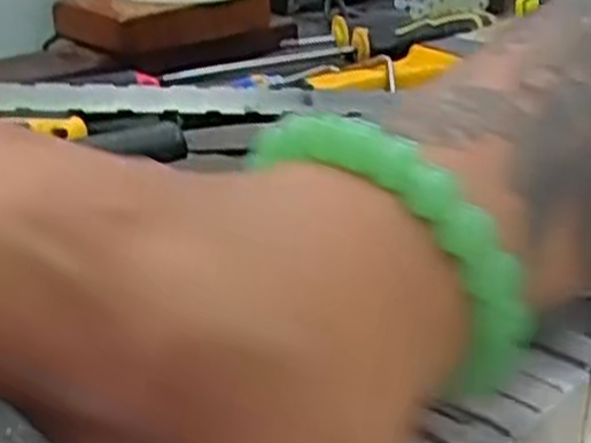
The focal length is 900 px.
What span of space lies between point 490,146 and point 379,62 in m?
0.36

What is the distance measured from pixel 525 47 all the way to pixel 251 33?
1.461 feet

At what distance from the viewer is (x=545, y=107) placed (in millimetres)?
193

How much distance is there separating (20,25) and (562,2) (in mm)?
500

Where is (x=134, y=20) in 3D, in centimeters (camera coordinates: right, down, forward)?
(-9.7, -12.2, 57.2)

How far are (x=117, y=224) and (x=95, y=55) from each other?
0.48 meters

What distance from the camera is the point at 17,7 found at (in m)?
0.64

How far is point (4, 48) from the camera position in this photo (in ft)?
2.09

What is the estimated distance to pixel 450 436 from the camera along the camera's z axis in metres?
0.20

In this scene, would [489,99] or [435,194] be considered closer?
[435,194]

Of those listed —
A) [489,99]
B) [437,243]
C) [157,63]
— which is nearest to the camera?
[437,243]

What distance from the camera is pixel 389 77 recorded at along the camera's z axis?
1.748ft

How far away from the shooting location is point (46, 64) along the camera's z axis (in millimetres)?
592

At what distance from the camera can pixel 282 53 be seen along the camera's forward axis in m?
0.63

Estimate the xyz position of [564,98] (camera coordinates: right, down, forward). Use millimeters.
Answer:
(59, -27, 195)

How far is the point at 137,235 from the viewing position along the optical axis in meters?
0.13

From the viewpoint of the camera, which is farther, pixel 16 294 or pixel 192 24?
pixel 192 24

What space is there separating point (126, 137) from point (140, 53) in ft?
0.55

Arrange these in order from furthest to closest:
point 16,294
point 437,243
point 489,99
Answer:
point 489,99 > point 437,243 > point 16,294

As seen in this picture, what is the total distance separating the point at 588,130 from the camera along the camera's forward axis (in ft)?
0.64

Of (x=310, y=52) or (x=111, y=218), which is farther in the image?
(x=310, y=52)

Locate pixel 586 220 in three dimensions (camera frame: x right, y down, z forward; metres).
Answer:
(0.064, 0.000, 0.193)

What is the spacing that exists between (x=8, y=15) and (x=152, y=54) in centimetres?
11.9
